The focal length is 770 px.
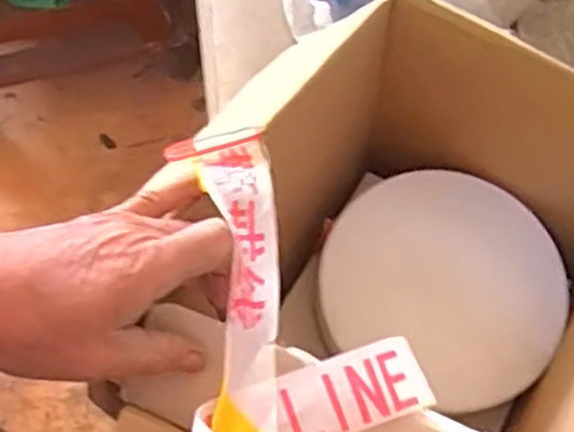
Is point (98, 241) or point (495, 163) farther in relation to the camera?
point (495, 163)

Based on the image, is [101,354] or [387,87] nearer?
[101,354]

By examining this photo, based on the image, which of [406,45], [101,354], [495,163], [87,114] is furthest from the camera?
[87,114]

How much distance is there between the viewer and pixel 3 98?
1635 mm

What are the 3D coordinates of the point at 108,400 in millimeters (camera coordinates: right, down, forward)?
(-95, 99, 414)

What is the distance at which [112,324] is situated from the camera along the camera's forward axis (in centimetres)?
36.4

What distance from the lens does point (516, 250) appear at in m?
0.57

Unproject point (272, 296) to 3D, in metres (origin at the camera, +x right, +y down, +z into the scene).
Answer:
(-0.007, 0.042, 0.401)

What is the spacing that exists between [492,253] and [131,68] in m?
1.20

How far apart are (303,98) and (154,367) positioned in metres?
0.19

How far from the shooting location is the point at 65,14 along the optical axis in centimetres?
147.9

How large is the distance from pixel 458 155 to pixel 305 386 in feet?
1.05

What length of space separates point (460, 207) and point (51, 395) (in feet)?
3.60

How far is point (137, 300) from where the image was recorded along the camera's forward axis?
0.37m

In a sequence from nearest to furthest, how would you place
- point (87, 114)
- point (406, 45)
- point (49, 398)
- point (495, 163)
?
point (406, 45) → point (495, 163) → point (49, 398) → point (87, 114)

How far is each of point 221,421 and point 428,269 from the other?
0.28m

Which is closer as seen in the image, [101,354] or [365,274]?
[101,354]

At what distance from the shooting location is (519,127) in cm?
56.9

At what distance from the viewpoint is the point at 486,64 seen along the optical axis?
20.72 inches

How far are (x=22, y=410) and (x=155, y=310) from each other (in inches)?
45.55

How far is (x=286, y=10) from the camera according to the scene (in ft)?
2.69

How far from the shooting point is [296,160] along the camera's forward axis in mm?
531

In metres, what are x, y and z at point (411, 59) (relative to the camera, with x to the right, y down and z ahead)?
(0.090, -0.112, 0.552)
